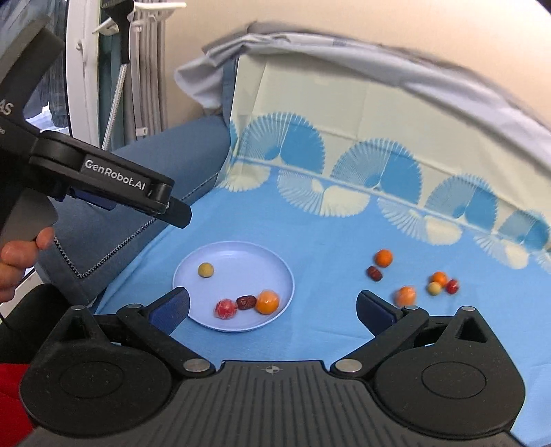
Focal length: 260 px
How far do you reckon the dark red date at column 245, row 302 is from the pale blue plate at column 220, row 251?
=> roughly 0.133 m
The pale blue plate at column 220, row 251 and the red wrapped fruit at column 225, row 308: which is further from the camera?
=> the pale blue plate
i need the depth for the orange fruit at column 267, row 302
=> roughly 0.373 m
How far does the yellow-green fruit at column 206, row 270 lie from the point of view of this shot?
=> roughly 0.428 m
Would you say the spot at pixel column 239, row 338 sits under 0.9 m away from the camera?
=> yep
